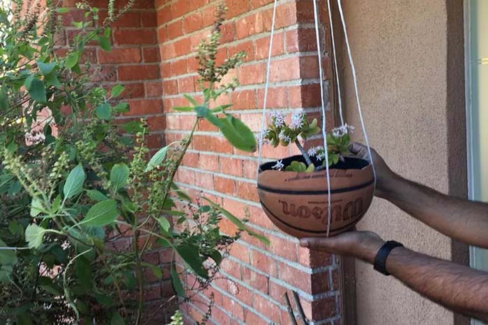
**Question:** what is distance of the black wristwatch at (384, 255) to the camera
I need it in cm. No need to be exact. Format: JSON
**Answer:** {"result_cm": 159}

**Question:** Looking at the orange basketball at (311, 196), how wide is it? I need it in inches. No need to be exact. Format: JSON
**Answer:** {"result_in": 9}

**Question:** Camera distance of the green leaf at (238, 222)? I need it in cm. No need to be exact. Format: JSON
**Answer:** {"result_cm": 150}

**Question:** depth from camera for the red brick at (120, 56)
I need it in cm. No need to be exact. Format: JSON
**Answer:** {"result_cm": 314}

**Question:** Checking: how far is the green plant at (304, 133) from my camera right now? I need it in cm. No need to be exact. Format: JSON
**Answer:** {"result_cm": 169}

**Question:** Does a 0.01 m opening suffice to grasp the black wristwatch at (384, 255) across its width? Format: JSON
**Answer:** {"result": false}

